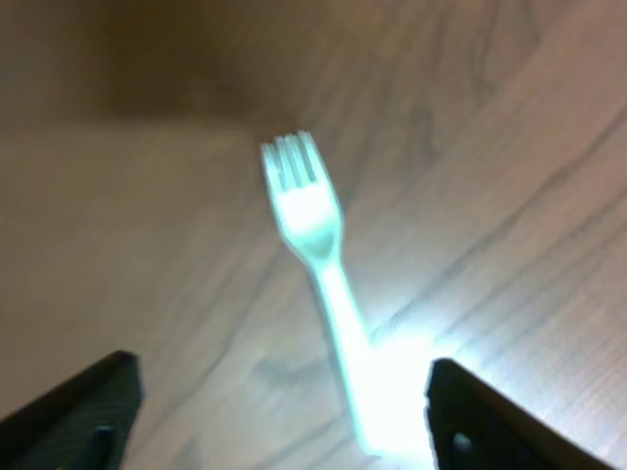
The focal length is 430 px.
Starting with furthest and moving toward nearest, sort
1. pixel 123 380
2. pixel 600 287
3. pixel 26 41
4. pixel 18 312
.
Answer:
pixel 600 287 → pixel 18 312 → pixel 26 41 → pixel 123 380

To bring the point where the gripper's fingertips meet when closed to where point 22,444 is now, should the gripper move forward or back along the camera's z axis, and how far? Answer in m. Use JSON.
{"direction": "back", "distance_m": 0.037}

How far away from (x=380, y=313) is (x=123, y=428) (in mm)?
137

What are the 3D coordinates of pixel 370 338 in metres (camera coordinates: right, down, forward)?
(0.027, 0.050, 0.207)

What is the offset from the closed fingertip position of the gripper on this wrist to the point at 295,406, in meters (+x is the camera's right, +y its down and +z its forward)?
(-0.001, 0.051, 0.117)

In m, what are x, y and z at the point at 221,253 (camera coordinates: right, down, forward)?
(-0.042, 0.009, 0.191)

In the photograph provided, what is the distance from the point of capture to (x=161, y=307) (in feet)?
0.634

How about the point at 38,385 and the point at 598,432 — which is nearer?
the point at 38,385

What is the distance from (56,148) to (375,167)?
0.138m

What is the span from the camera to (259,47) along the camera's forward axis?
0.174 m

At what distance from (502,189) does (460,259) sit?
36 millimetres

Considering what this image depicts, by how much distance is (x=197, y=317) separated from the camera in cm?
19.6

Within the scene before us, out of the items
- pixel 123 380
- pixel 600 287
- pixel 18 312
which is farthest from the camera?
pixel 600 287

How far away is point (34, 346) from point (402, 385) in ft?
0.589

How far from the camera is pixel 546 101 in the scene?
0.191 m

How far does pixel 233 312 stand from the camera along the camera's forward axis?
7.77 inches

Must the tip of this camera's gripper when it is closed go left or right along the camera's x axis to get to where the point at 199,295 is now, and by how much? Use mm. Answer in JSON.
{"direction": "left", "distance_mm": 46}

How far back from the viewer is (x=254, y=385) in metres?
0.206

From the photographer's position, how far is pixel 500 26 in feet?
0.598

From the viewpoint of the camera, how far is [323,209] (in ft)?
0.614

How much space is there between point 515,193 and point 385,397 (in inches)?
4.54

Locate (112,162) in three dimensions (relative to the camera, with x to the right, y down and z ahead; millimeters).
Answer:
(-87, -31, 177)

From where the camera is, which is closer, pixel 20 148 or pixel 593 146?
pixel 20 148

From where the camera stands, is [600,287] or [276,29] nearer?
[276,29]

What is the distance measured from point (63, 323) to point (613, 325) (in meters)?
0.266

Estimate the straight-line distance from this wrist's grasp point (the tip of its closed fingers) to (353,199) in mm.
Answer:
112

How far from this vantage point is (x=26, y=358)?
0.191 meters
